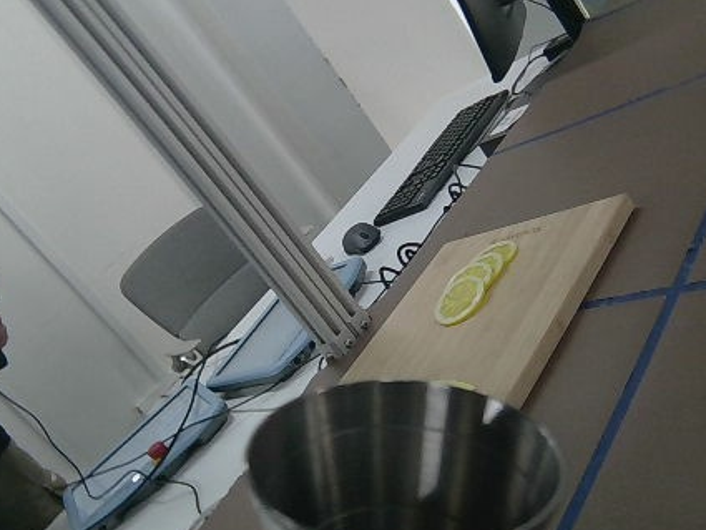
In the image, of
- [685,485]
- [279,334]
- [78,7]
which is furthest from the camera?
[279,334]

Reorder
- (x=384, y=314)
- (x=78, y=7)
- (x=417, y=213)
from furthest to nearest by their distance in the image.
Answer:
(x=417, y=213) → (x=384, y=314) → (x=78, y=7)

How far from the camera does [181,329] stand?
2344 millimetres

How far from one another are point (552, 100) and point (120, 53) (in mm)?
659

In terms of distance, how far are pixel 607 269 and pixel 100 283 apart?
7.625 ft

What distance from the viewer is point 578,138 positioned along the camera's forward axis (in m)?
0.97

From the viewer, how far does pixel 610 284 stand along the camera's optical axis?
2.139ft

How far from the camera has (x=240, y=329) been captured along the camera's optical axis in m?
1.56

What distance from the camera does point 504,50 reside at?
1.32 m

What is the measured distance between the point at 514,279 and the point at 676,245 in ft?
0.48

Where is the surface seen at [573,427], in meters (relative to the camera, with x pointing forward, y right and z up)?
(0.532, 0.152, -0.112)

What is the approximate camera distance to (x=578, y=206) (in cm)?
76.7

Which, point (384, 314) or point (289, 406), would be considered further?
point (384, 314)

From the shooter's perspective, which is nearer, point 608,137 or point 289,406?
point 289,406

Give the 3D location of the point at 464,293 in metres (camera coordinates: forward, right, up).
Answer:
(0.751, 0.108, -0.028)

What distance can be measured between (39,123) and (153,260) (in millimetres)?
745

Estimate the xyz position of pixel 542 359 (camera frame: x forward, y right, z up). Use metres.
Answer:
(0.608, 0.148, -0.074)

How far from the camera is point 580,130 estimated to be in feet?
3.24

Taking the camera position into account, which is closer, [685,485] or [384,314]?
[685,485]

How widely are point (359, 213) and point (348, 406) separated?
1.50 metres

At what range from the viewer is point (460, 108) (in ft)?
6.28

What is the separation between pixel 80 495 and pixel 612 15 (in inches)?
46.84

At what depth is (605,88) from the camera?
3.454ft
